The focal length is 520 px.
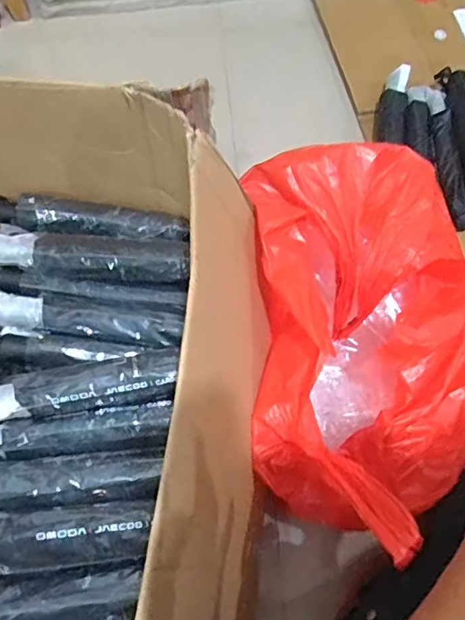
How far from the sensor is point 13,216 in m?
0.718

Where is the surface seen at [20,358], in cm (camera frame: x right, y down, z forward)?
(-25.1, 5.8, 63.1)

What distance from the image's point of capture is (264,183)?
648 mm

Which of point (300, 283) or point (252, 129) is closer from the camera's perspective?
point (300, 283)

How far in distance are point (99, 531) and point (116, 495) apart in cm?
3.7

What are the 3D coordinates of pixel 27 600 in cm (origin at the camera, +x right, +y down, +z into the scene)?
(-20.2, 28.9, 52.4)

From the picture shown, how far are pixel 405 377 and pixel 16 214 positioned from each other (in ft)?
1.812

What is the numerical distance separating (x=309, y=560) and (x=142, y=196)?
53.8 centimetres

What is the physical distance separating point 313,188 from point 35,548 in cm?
49.8

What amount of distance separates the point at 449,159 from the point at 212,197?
533 millimetres

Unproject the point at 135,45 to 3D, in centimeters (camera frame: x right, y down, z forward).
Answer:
(-18.0, -49.5, 99.0)

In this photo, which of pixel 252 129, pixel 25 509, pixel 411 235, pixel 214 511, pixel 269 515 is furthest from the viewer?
pixel 252 129

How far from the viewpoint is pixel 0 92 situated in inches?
22.27

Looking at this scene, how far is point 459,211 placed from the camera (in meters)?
0.857

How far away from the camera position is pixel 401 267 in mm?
625

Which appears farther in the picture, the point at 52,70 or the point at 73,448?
the point at 52,70

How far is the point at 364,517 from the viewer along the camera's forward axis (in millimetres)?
454

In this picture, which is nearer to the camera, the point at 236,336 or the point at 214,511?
the point at 214,511

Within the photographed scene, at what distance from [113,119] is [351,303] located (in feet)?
1.202

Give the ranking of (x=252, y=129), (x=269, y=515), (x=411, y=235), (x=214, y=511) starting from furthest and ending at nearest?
(x=252, y=129)
(x=269, y=515)
(x=411, y=235)
(x=214, y=511)

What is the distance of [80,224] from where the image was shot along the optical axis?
2.351 ft

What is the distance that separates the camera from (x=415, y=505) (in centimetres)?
56.0

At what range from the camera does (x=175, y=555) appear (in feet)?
1.245
